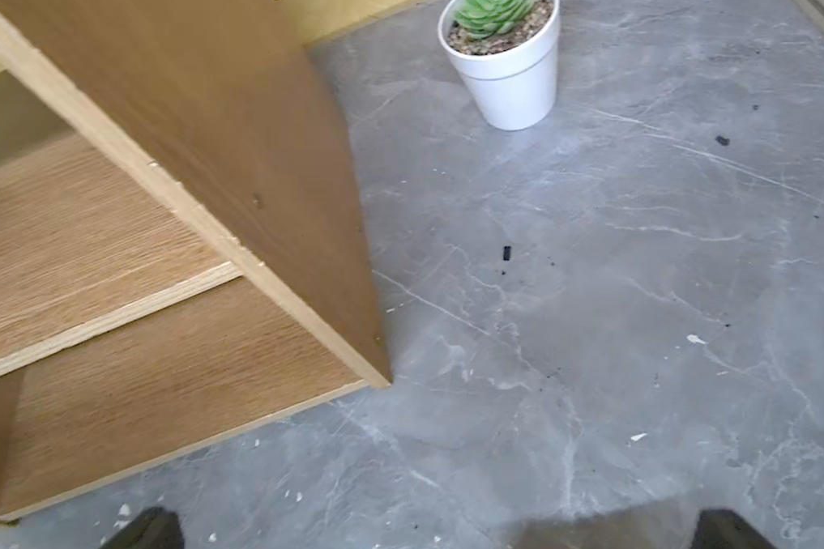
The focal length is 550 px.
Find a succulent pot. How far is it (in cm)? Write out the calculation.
Location: (510, 79)
Endpoints: (460, 76), (558, 27)
Size in pixels = sqrt((558 - 460)^2 + (76 - 27)^2) = 110 px
True size ≈ 7.7 cm
Depth = focal length * true size / size in pixels = 550 * 7.7 / 110 = 38.5 cm
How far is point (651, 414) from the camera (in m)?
0.32
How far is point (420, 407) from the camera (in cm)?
36.4
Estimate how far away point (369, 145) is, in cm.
50.1
